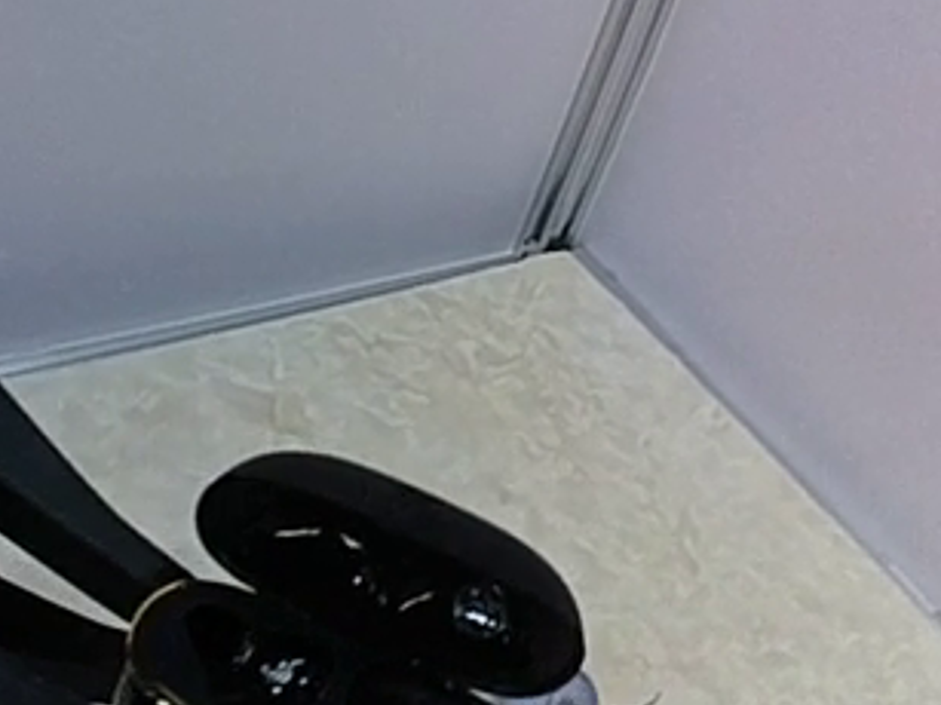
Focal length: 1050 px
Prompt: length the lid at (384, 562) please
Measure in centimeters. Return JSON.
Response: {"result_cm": 5.2}

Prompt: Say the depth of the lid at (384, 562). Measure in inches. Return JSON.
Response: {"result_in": 5.0}

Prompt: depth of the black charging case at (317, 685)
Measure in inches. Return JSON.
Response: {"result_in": 4.7}

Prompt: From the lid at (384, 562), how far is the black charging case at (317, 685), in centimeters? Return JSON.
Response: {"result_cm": 1.8}

